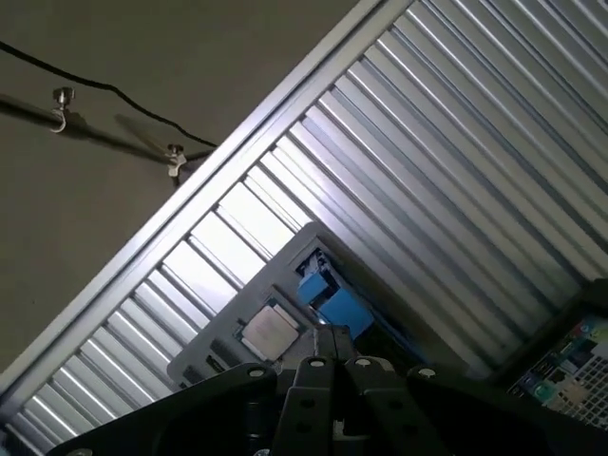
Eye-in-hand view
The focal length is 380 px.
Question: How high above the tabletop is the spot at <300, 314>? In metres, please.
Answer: Its height is 0.017 meters.

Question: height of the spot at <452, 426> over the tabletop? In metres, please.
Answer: It's 0.267 meters up.

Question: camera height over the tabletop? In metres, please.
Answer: It's 0.362 meters up.

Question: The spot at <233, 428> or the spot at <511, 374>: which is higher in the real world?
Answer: The spot at <233, 428> is higher.

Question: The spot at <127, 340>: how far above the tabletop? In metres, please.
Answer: It's 0.000 meters up.

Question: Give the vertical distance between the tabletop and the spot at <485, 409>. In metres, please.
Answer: It's 0.274 meters up.

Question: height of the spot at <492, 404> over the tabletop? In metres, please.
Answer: It's 0.275 meters up.

